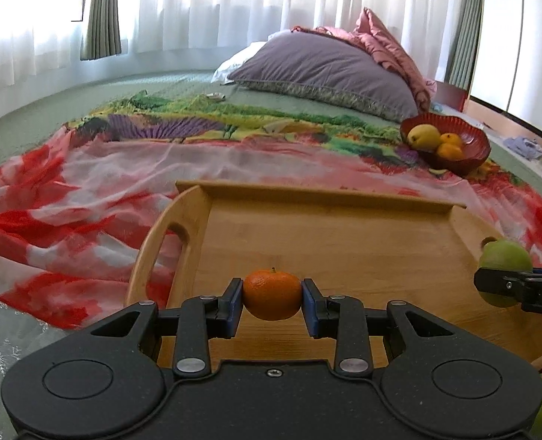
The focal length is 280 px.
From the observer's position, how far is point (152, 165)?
351 millimetres

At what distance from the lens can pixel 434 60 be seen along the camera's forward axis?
1.31m

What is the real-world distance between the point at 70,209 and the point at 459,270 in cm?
41.4

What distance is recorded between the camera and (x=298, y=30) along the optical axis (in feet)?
2.98

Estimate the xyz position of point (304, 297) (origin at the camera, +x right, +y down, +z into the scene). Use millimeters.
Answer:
(16, 37, 129)

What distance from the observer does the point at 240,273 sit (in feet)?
0.71

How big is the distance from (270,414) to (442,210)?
0.36 meters

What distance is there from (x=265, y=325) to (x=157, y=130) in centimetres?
42.7

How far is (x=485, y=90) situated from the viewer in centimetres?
110.5

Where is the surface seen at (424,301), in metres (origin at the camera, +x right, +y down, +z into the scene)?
(0.131, 0.070, 0.204)

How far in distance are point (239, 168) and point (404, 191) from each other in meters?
0.24

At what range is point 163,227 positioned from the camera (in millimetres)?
207

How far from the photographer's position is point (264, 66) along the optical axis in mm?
860

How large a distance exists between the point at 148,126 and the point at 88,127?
0.12m

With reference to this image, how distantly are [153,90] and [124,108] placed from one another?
0.32m

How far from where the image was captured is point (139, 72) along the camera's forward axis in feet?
4.51

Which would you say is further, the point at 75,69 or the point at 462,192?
the point at 75,69

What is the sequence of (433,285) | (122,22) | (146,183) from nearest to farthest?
(433,285), (146,183), (122,22)

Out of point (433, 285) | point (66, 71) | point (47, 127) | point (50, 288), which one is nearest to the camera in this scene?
point (50, 288)

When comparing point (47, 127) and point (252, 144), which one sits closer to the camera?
point (252, 144)

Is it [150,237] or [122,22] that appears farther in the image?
[122,22]

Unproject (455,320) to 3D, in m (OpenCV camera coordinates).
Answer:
(0.156, 0.085, 0.186)

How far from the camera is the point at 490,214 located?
0.31 meters
